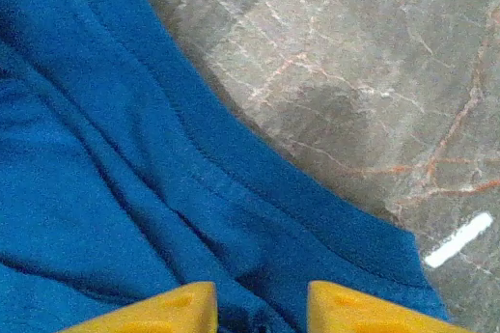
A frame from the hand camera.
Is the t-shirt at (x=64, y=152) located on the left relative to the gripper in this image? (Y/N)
Y

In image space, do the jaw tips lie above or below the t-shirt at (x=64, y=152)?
below

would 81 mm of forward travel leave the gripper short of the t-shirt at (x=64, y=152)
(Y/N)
N

